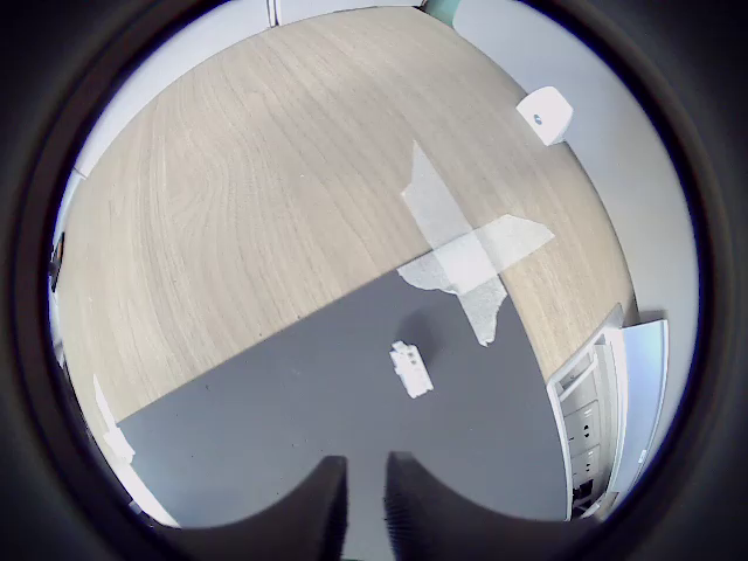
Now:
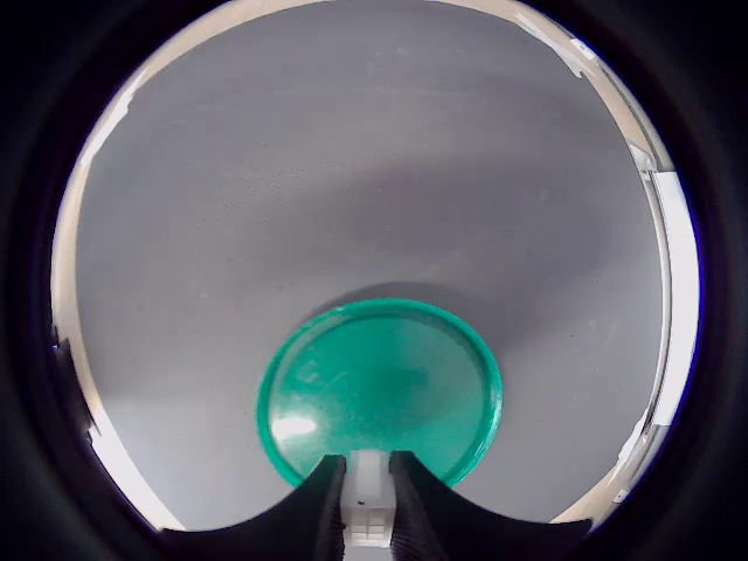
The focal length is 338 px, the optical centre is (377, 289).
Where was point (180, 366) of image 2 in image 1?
out of view
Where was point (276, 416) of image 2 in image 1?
out of view
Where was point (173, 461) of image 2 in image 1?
out of view
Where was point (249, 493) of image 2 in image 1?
out of view
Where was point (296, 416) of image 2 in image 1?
out of view
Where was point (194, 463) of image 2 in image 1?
out of view
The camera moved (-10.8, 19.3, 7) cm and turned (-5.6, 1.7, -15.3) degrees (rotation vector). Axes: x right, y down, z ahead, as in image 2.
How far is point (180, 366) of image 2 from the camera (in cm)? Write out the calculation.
Match in image 1: out of view, so can't triangulate
Depth by eye ~ 10.2 cm
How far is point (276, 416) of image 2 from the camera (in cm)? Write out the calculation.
Match in image 1: out of view, so can't triangulate
Depth by eye ~ 10.4 cm
